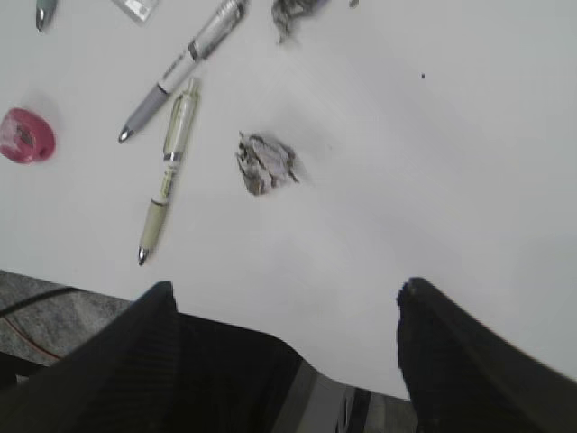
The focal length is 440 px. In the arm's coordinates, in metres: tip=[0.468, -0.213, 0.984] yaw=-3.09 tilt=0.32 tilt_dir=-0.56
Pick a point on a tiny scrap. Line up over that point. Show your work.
Tiny scrap: at (265, 160)
Where the gripper would land: (354, 168)
Gap right in the image ≈ -0.056 m
Gap up in the image ≈ 0.008 m
Image right, in the arm's axes = (cos(yaw), sin(yaw)) = (cos(-3.09), sin(-3.09)) = (-0.999, -0.052)
Image up, in the arm's axes = (-sin(yaw), cos(yaw)) = (0.052, -0.999)
Move = gap right × image right + gap up × image up = -0.056 × (-0.999, -0.052) + 0.008 × (0.052, -0.999) = (0.056, -0.005) m
Target = tip + move = (0.468, -0.213) + (0.056, -0.005) = (0.524, -0.218) m
Distance to move = √(0.056² + (-0.005)²) = 0.056 m
Already lined up (within 0.02 m)? 0.056 ≥ 0.02, so no
